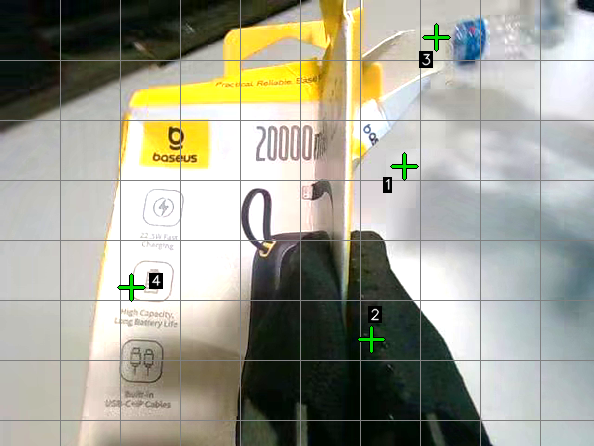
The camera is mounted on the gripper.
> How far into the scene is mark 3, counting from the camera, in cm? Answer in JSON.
{"value_cm": 10.1}
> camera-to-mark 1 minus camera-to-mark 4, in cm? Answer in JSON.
{"value_cm": 20.8}
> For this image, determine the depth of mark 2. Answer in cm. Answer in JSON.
{"value_cm": 6.1}
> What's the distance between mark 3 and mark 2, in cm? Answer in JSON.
{"value_cm": 8.4}
